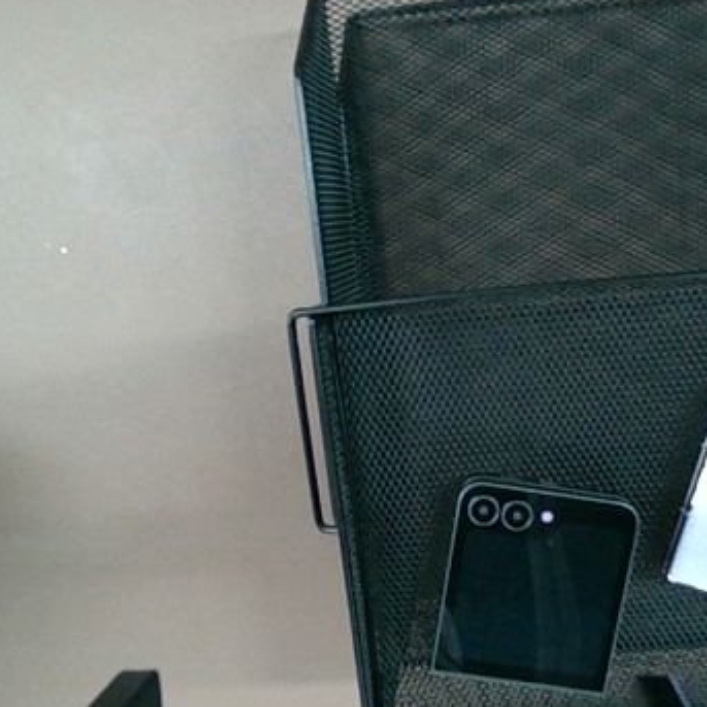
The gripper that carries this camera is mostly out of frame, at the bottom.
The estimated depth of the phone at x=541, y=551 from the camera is 0.310 m.
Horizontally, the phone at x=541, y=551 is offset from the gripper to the right.
